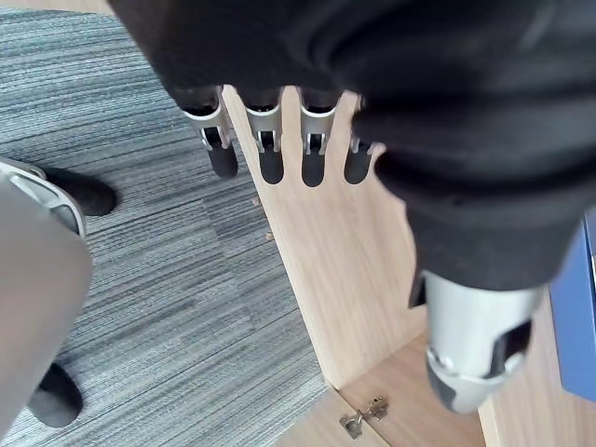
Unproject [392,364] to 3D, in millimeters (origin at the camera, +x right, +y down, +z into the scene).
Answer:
(197, 305, 648)

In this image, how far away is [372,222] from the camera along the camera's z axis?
0.649m

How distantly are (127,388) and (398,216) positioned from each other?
66.2 centimetres

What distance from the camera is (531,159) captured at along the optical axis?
0.127ft

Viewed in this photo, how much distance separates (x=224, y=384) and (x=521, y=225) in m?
0.670

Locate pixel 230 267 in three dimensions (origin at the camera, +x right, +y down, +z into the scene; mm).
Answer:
(-160, 75, 590)

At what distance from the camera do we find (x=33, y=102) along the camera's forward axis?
448 mm

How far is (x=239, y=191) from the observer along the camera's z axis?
0.593 m

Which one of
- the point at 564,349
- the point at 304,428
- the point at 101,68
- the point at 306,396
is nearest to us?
the point at 564,349

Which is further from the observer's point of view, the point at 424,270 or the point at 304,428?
the point at 304,428

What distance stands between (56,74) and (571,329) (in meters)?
0.785

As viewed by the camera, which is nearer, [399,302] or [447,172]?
[447,172]

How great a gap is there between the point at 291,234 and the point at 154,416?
17.32 inches

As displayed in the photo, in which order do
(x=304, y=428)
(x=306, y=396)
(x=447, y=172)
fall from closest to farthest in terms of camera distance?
(x=447, y=172), (x=304, y=428), (x=306, y=396)

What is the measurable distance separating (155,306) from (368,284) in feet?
1.466

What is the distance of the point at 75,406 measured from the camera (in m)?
0.473

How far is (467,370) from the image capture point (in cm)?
6.1

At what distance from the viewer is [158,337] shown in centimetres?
53.8

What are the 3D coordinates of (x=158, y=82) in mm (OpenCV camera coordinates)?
(-274, -277, 520)

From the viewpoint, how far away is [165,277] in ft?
1.769

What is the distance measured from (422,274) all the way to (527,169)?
2.8cm

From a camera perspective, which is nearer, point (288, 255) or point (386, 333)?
point (288, 255)

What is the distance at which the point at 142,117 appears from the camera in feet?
1.684
